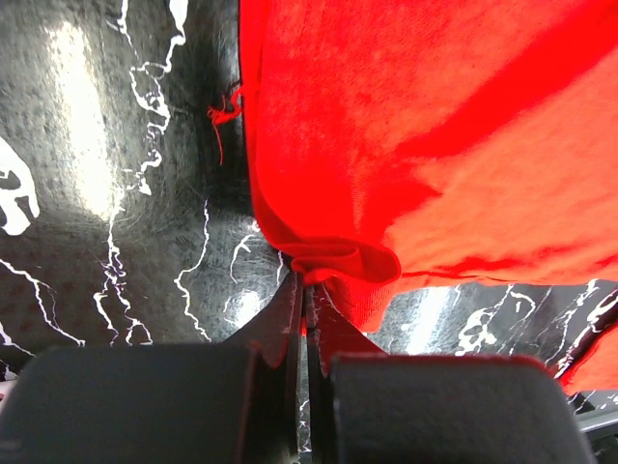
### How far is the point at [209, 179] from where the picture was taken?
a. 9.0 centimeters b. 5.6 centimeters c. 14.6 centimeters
c

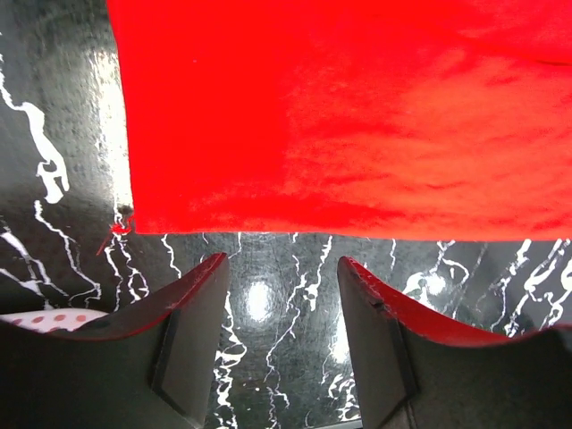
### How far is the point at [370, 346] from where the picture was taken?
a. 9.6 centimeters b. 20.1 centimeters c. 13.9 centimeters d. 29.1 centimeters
a

